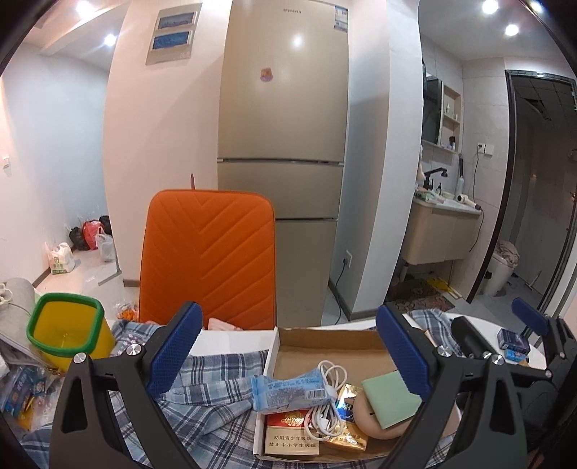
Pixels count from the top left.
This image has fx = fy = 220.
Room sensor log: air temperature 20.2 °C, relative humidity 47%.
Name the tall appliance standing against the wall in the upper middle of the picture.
It is a refrigerator.

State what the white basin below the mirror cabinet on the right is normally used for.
Washing hands and face

So how far away from us is the spot at pixel [350, 215] in this picture?
1.36 m

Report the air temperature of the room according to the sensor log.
The air temperature of the room is 20.2 °C.

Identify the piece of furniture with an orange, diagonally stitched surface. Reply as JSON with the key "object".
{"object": "chair"}

